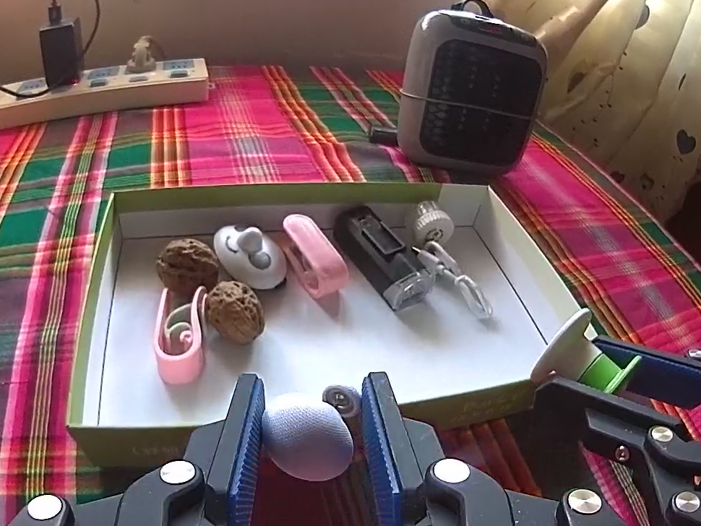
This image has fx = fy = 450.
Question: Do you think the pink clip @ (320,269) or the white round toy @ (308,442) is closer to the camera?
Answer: The white round toy

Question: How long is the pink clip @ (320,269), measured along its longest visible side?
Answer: Roughly 1.9 inches

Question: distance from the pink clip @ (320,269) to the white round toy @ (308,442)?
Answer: Roughly 5.1 inches

